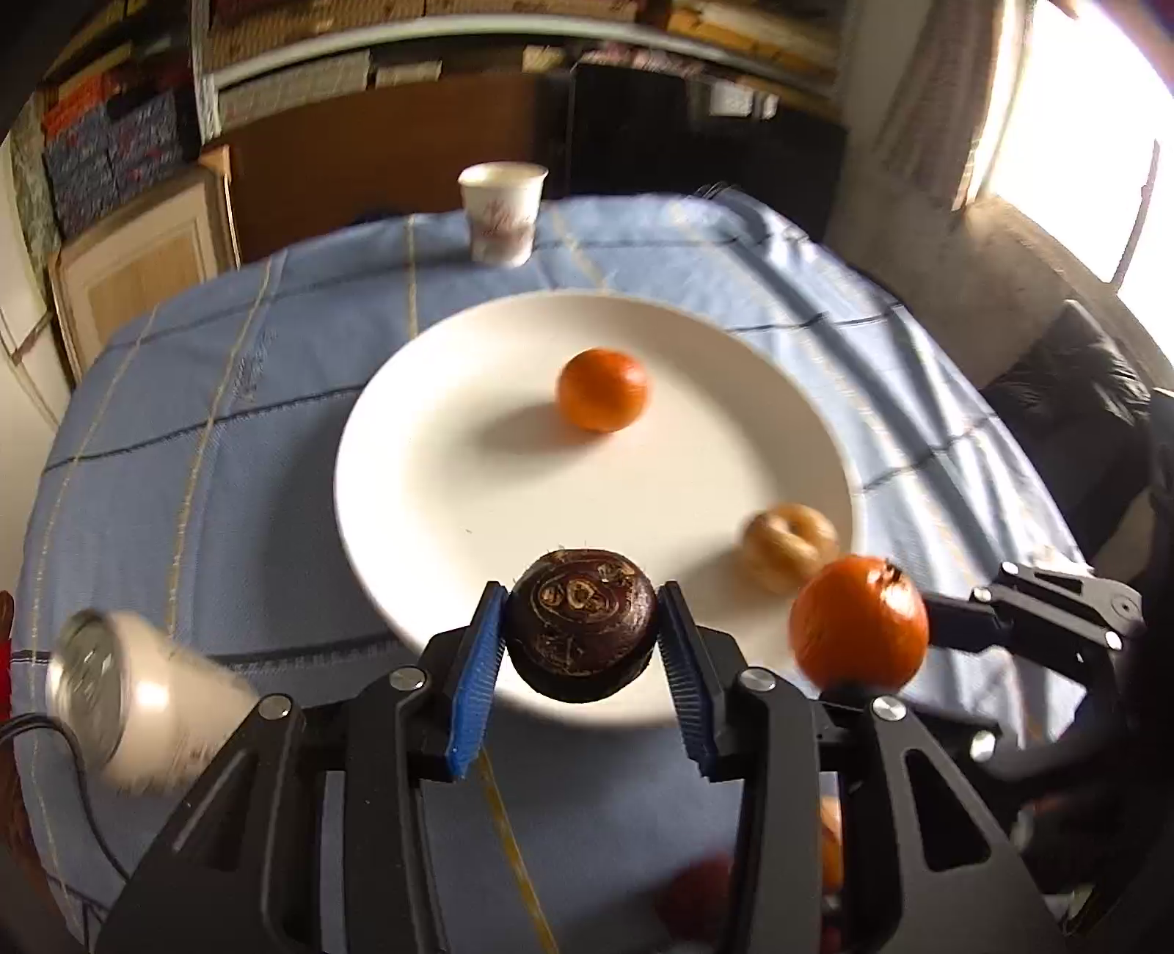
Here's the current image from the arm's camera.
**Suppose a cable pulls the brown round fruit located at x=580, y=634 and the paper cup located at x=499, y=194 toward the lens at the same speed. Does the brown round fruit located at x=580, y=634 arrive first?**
Yes.

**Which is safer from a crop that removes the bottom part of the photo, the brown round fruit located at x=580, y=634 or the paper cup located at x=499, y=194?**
The paper cup.

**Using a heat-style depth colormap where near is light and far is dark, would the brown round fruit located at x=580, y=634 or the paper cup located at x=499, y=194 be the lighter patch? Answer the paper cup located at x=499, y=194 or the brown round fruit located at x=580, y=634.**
The brown round fruit.

